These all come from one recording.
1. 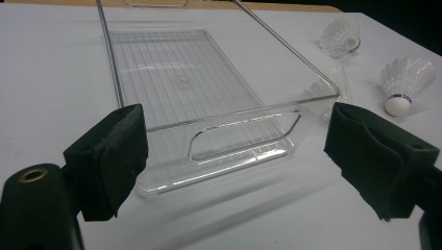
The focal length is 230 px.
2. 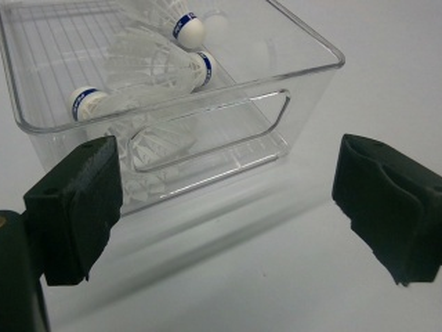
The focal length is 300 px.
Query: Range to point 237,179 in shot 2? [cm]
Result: About 19.7 cm.
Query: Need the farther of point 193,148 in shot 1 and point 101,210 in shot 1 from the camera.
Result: Point 193,148 in shot 1.
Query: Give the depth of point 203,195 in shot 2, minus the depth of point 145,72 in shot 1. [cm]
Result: -8.0 cm.
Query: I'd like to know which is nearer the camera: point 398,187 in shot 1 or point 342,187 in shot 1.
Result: Point 398,187 in shot 1.
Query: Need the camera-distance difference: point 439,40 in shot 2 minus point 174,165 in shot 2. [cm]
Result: About 21.1 cm.
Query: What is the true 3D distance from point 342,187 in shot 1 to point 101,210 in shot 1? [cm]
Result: About 20.7 cm.
